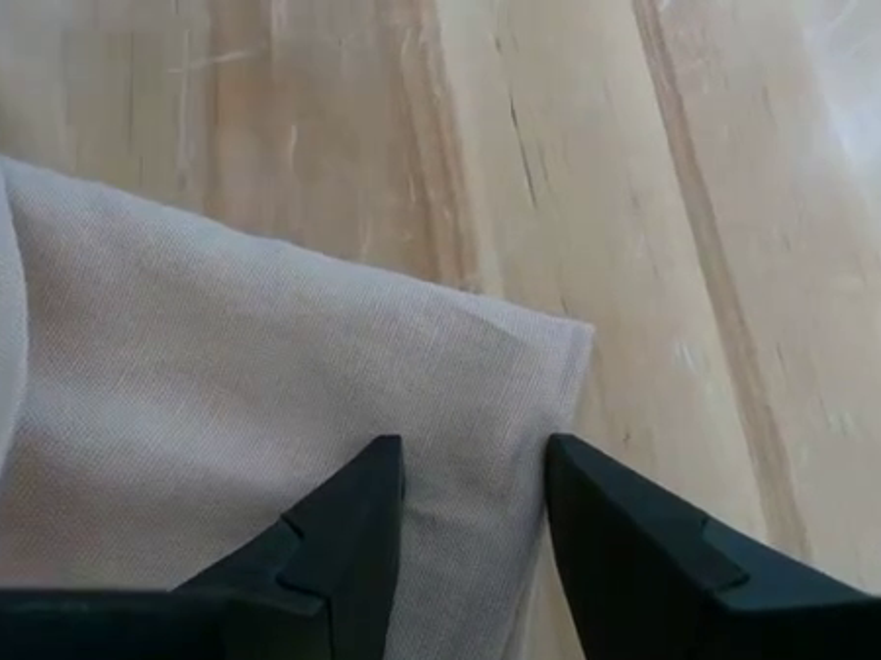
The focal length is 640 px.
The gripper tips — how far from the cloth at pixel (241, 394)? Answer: About 4.5 cm
